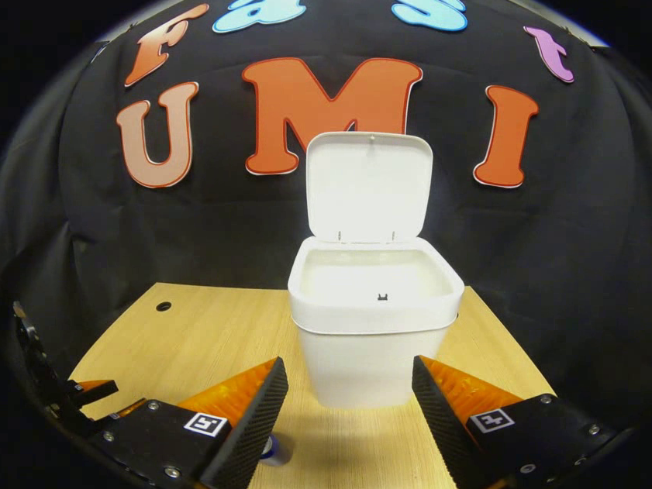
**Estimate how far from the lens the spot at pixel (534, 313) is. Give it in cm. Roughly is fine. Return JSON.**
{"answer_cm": 55}

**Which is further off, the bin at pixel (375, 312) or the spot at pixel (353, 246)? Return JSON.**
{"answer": "spot at pixel (353, 246)"}

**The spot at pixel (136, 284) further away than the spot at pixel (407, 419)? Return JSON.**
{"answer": true}

